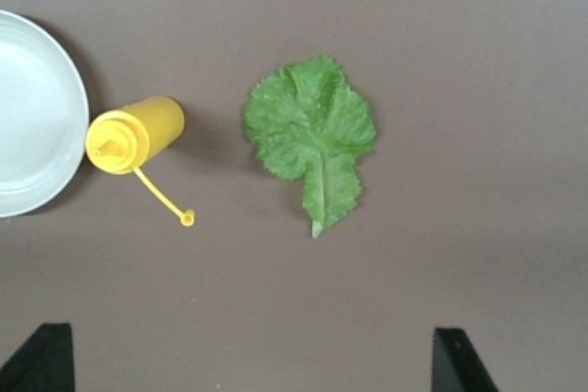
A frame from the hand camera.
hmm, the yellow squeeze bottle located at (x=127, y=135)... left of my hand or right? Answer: left
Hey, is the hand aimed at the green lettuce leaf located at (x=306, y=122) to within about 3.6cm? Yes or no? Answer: yes
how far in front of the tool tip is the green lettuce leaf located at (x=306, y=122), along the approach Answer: roughly 0.412m
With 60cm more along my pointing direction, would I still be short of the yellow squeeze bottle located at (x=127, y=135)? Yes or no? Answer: no
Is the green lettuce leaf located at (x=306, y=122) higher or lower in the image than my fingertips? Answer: higher
